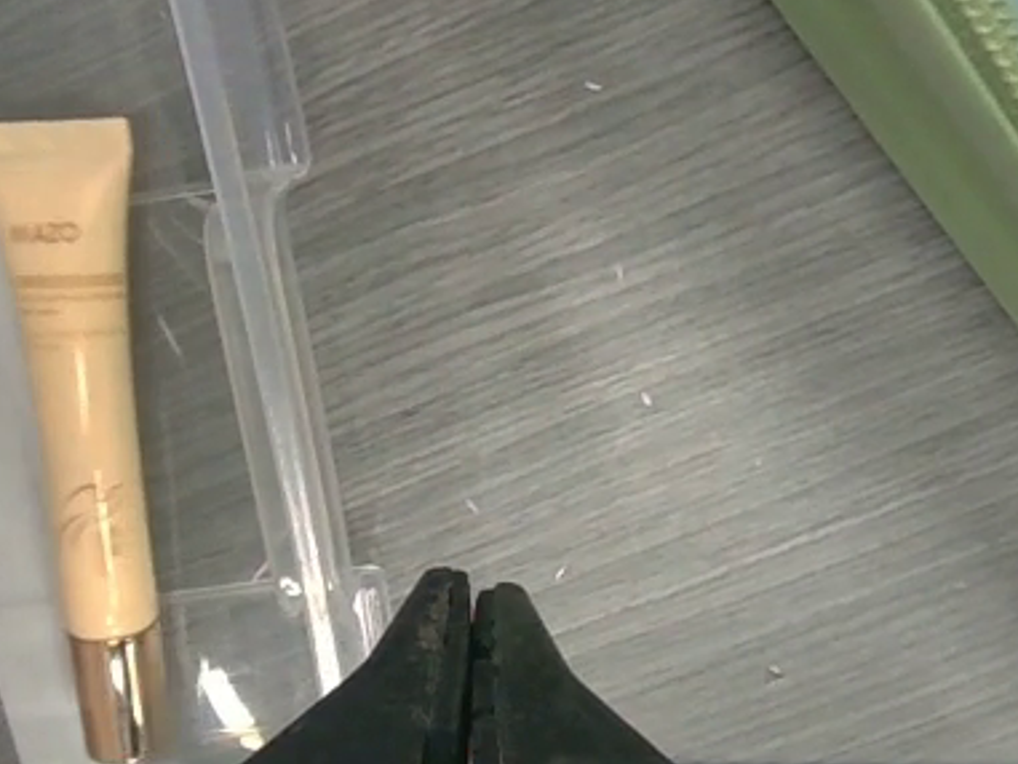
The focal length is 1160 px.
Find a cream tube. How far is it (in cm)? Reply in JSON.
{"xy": [57, 166], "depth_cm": 20.7}
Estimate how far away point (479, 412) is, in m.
0.240
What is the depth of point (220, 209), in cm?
22.7
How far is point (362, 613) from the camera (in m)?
0.255
